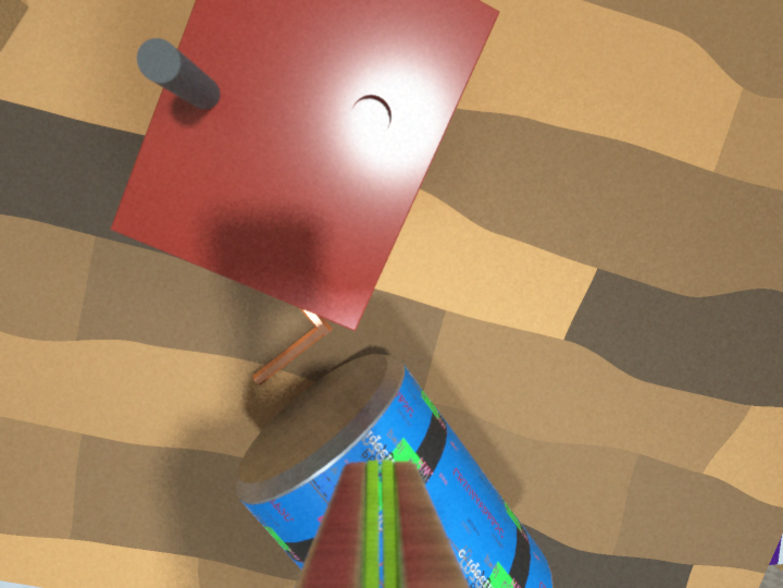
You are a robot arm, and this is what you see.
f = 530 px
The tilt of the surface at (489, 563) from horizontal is 40°.
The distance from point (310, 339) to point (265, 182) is 8 centimetres.
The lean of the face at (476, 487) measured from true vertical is 24°.
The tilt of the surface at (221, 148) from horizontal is 0°.
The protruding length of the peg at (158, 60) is 4 centimetres.
